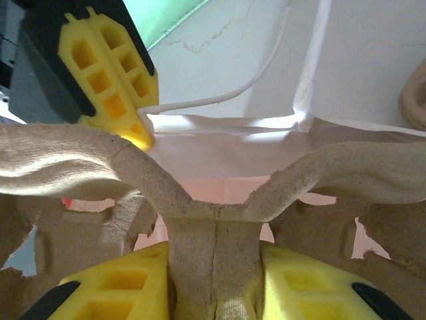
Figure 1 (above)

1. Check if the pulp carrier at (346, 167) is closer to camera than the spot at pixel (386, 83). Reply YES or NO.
YES
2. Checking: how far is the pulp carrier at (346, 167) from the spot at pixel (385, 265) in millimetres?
~57 mm
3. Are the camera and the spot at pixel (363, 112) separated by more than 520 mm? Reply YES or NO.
NO
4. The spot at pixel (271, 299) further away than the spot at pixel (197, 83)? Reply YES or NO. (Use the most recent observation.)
NO
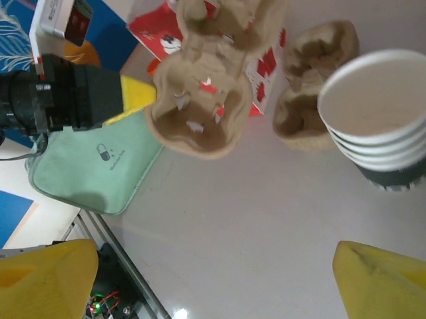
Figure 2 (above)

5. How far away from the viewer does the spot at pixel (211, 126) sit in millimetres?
~302 mm
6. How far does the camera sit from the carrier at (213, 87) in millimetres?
~295 mm
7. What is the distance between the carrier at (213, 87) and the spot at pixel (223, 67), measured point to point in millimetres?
~33 mm
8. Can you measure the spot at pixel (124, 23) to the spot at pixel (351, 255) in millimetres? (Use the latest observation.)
~791 mm
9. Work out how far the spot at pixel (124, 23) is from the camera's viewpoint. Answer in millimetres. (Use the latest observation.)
~705 mm
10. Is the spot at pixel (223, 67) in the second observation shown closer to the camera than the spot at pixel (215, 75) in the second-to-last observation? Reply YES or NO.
YES
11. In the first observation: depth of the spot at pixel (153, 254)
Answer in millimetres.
~80 mm
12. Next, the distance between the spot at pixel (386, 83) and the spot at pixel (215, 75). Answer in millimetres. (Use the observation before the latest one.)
~240 mm
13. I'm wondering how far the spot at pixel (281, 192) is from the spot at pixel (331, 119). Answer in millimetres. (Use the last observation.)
~197 mm
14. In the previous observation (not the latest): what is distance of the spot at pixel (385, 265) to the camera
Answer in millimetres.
~96 mm
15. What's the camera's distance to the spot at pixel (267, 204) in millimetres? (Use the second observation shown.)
~409 mm
